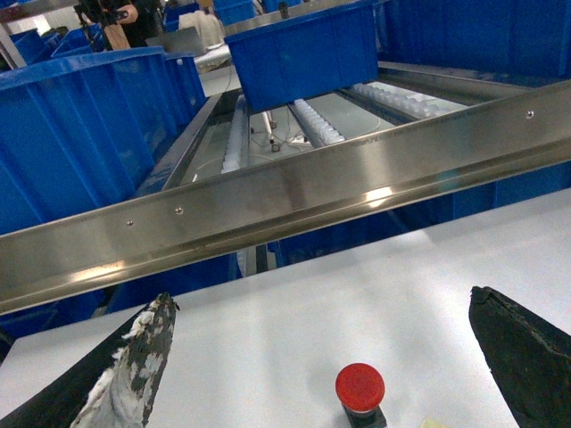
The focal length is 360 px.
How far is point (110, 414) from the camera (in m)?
0.07
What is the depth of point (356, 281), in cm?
46.8
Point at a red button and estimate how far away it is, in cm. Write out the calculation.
Pixel: (359, 385)
Edge pixels: (342, 370), (377, 405)
Size in the image = √((377 - 342)² + (405 - 370)²) = 49 px
Real size ≈ 3.7 cm
Depth = focal length · real size / size in the image = 360 · 3.7 / 49 = 27.2 cm
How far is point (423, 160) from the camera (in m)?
0.42
